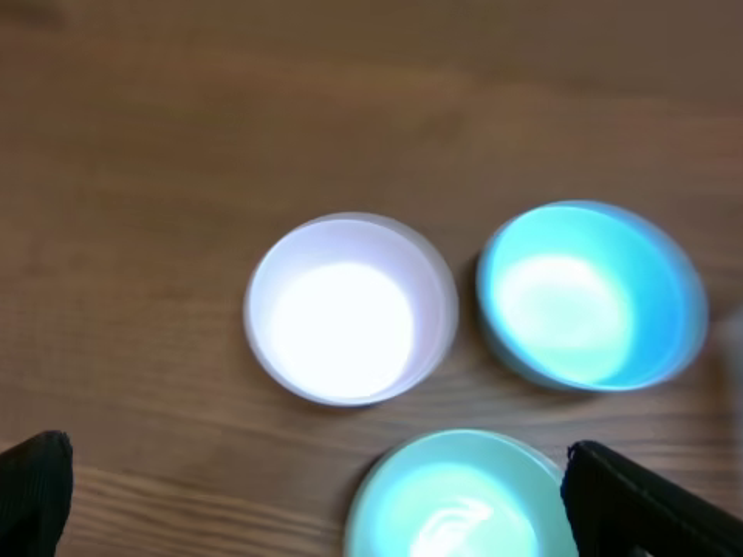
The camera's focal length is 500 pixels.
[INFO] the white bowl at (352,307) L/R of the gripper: right
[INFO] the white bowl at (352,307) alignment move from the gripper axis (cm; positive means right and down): 2.1, 9.8
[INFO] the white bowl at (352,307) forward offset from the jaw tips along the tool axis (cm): 23.5
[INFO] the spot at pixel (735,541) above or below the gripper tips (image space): below
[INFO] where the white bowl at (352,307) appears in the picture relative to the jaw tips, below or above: above
